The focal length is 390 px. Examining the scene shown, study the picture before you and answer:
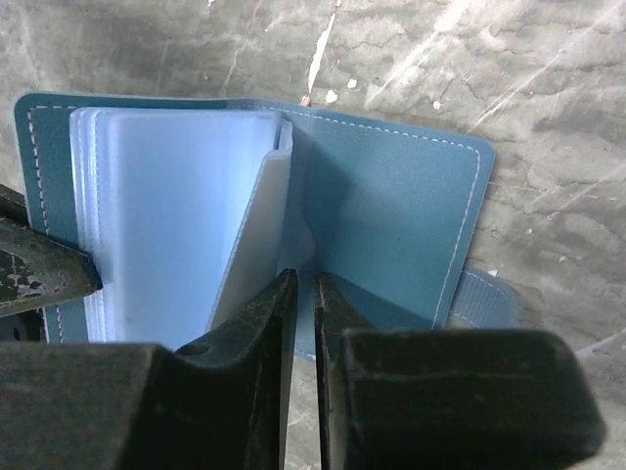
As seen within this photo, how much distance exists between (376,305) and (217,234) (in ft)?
0.218

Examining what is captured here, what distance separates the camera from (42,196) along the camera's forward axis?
110 millimetres

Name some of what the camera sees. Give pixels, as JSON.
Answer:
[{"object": "raised clear sleeve", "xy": [249, 255]}]

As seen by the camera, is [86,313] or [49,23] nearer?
[86,313]

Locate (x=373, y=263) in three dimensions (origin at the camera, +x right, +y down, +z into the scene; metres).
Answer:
(0.020, 0.012, 0.144)

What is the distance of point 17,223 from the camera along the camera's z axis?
0.103 m

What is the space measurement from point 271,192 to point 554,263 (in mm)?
92

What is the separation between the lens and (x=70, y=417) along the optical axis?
1.17 inches

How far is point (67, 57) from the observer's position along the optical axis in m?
0.180

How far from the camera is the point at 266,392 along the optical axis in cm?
8.3

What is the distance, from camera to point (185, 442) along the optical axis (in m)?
0.044

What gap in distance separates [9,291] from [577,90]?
0.164m

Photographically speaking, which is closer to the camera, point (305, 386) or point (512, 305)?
point (512, 305)

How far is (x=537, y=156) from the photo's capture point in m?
0.112

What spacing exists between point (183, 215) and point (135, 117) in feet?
0.114

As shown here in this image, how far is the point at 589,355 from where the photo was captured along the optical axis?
4.82 inches

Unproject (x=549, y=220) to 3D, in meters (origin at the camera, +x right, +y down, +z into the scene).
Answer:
(0.070, -0.003, 0.116)

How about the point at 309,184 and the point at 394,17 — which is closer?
the point at 394,17
